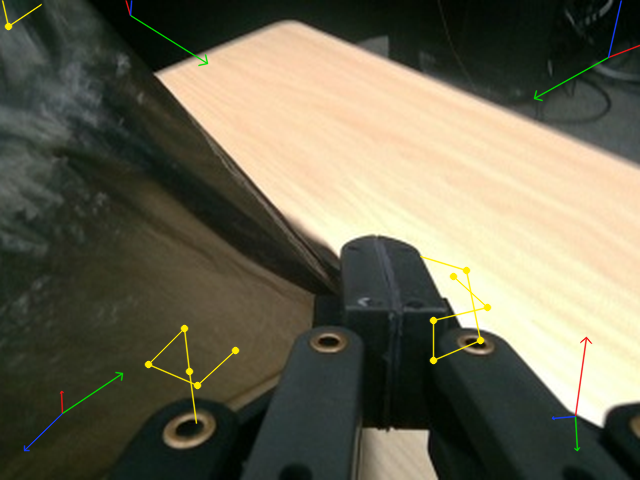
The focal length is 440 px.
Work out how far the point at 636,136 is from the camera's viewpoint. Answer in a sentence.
It's about 144.0 cm away.

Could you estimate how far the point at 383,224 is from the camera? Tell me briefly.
Looks like 32.3 cm.

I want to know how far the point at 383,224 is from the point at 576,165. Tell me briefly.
Roughly 17.0 cm in a straight line.

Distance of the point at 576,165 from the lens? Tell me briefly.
Close to 34.5 cm.

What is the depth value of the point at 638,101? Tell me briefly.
Approximately 156.7 cm.

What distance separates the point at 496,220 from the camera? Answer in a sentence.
It's roughly 31.4 cm from the lens.

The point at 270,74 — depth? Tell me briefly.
49.4 cm, roughly.

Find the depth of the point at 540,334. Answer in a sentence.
The depth is 25.3 cm.

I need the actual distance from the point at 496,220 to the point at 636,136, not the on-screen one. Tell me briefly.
approx 151.1 cm

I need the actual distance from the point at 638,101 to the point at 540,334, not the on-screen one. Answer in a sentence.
I'd say 177.8 cm.

